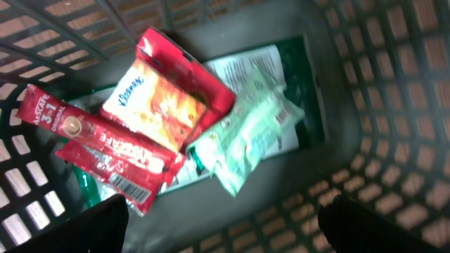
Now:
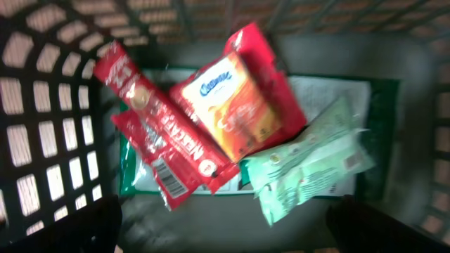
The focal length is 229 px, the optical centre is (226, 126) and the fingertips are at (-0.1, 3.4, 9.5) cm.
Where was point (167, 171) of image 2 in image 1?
[125, 182]
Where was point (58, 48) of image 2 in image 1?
out of view
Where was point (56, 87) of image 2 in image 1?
out of view
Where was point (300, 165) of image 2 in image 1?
[239, 134]
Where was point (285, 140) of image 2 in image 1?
[219, 118]
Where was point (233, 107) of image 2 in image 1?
[155, 106]
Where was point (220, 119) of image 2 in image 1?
[147, 120]
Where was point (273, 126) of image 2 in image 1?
[198, 109]
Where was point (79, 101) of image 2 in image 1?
[17, 151]
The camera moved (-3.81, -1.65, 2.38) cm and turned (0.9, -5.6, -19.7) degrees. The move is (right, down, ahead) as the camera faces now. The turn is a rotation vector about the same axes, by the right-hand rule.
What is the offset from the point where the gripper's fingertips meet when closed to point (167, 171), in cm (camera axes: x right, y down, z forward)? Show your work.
Match in image 1: (125, 182)
Lens distortion: small
Without the rotation = (125, 182) rotated by (-0.9, 5.6, 19.7) degrees = (137, 151)
Parallax in x = 137 - 167 = -30 px
Pixels from centre = 137 - 226 = -89 px
Depth = (focal length * move right - pixels from centre * move ahead) / parallax = (229 * (-3.81) - (-89) * 2.38) / (-30) = (-872.49 - (-211.82)) / (-30) = -660.67 / (-30) = 22.0 cm
Right of the camera = (x - centre x) * depth / focal length = (167 - 226) * 22.0 / 229 = -5.7 cm
Down from the camera = (y - centre y) * depth / focal length = (171 - 126) * 22.0 / 229 = 4.3 cm
From the fingertips = (right, down, depth) - fingertips = (-5.7, 4.3, 22.0) - (-0.1, 3.4, 9.5) = (-5.6, 0.9, 12.5) cm
Would closing now pinch that exact spot? no
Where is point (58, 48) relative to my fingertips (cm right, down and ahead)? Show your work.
Match in image 1: out of view, so can't triangulate
Estimated depth: about 16.9 cm
Right of the camera: about -12.6 cm
Down from the camera: about -5.9 cm
From the fingertips = (right, down, depth) - fingertips = (-12.6, -5.9, 16.9) - (-0.1, 3.4, 9.5) = (-12.5, -9.3, 7.4) cm
Would closing now pinch that exact spot? no
